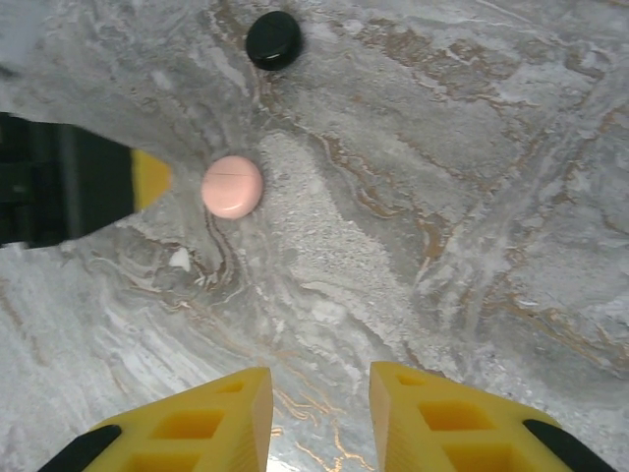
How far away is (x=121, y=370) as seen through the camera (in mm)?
312

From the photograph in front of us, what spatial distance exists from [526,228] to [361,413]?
15.6 cm

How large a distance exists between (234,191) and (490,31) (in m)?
0.216

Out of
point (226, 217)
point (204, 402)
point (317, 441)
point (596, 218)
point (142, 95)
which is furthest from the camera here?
point (142, 95)

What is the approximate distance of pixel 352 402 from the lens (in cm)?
24.8

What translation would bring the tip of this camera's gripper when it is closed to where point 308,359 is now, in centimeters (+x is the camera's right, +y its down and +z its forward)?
(-0.7, 4.9, 17.0)

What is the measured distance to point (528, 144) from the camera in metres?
0.245

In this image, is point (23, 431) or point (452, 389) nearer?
point (452, 389)

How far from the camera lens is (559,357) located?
21.6 centimetres

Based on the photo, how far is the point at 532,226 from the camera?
0.234 m

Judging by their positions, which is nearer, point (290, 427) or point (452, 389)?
point (452, 389)

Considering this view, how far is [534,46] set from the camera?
256 mm

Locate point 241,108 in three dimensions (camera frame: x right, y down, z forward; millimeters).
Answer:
(-64, -108, 326)

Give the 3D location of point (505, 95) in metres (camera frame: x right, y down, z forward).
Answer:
(0.127, -0.094, 0.256)

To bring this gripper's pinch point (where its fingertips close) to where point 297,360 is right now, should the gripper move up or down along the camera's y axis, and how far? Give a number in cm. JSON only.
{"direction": "down", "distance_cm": 5.1}

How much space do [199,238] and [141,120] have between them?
141 millimetres

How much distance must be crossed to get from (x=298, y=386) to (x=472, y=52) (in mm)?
263

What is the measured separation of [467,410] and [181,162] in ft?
1.043

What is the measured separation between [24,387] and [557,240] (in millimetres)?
444

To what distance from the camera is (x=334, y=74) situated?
303mm

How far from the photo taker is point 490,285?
0.235 m

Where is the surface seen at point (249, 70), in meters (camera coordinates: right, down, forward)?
(-0.058, -0.143, 0.332)

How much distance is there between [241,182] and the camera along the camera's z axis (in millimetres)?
288

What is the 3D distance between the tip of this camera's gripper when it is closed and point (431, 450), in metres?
0.041

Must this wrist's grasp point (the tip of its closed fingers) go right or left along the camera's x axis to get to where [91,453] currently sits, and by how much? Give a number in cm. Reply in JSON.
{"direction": "left", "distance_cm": 3.5}

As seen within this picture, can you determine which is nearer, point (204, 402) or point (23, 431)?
point (204, 402)

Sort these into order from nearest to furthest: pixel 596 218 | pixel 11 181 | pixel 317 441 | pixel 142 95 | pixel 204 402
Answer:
pixel 204 402 < pixel 11 181 < pixel 596 218 < pixel 317 441 < pixel 142 95
